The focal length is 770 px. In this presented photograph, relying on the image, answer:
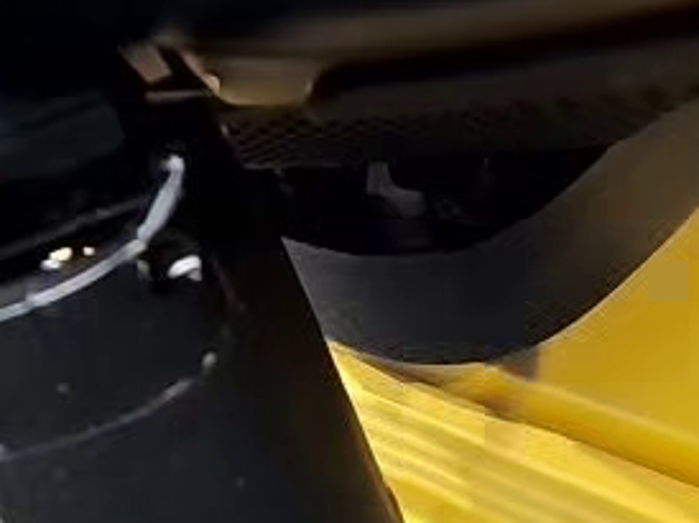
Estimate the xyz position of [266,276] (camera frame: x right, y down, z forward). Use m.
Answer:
(-0.006, 0.001, 0.058)

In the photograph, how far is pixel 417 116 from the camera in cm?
6.7

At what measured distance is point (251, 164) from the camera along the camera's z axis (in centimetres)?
7.3

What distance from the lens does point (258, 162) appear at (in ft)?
0.237

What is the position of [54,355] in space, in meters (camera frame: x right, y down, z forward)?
(-0.020, 0.006, 0.052)

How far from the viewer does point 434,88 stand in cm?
6.4

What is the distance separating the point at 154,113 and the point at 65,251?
1.2 centimetres

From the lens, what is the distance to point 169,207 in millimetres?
54

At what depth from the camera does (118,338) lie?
53mm

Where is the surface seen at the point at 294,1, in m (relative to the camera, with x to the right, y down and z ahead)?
(-0.004, -0.017, 0.054)

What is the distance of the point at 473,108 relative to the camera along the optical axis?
2.62 inches

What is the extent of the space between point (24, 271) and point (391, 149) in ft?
0.108

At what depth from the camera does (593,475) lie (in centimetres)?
15.6

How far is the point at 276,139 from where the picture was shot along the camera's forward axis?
0.069 meters

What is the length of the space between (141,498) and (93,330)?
1.3 centimetres
